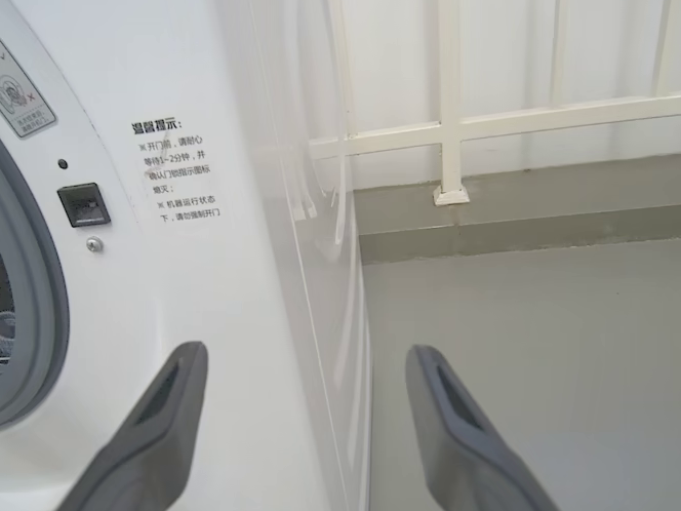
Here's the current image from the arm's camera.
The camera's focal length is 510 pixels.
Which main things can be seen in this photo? Washing machine, railing, floor, wall, gripper fingers
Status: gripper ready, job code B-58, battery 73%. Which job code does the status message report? The job code is B-58.
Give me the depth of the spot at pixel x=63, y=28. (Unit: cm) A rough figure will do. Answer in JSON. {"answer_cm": 18}
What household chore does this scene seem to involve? Doing laundry, perhaps loading or unloading
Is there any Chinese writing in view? Yes, there is.
